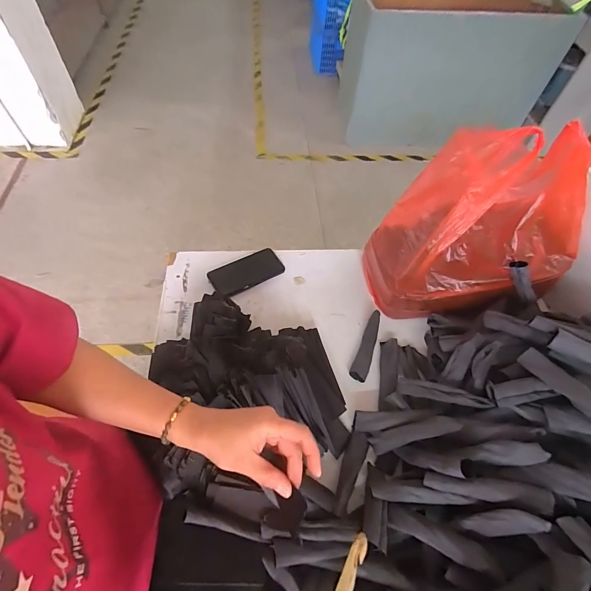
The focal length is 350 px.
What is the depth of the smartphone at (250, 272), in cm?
78.7
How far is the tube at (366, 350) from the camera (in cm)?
69.7
